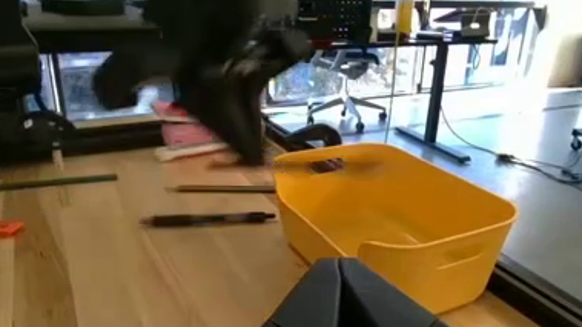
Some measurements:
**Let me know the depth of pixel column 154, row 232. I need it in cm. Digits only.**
50.6

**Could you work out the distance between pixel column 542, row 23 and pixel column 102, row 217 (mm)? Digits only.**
5126

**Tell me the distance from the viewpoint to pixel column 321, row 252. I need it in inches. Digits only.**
16.0

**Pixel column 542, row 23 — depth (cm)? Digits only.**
474.0

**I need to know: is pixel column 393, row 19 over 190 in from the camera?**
no

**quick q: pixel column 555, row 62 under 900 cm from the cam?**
yes

